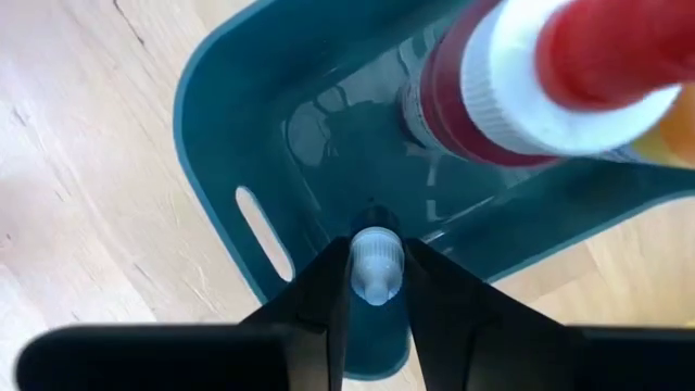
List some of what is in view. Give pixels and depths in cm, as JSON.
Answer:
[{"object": "red bottle", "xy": [510, 87], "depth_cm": 4.8}, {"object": "tiny white-capped bottle", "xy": [377, 268], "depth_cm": 9.3}]

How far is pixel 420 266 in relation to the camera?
8.5 centimetres

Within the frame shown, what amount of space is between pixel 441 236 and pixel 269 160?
0.08 meters

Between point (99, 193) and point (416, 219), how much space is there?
0.462 feet

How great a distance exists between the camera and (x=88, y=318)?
168 millimetres

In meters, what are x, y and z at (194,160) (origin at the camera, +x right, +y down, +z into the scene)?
(-0.040, -0.009, 0.094)

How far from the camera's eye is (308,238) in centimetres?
14.2

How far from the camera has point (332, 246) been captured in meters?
0.10

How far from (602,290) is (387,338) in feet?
0.36

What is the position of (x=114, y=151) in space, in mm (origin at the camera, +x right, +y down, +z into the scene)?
(-101, -18, 153)

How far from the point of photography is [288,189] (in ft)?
0.47

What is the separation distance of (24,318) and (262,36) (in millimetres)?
184

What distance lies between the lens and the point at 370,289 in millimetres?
90

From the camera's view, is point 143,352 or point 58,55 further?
point 58,55

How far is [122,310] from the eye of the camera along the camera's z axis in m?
0.17

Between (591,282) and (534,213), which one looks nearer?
(534,213)

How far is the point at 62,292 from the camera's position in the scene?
16.6cm

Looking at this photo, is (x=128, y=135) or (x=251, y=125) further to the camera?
(x=128, y=135)
